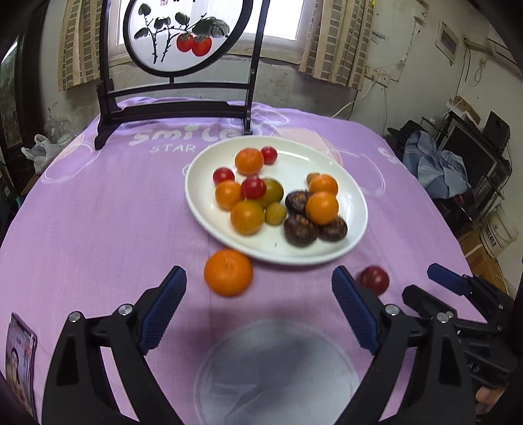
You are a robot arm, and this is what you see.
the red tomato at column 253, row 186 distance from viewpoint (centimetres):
22.0
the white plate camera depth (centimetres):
34.8
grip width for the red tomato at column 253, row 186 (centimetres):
2.8
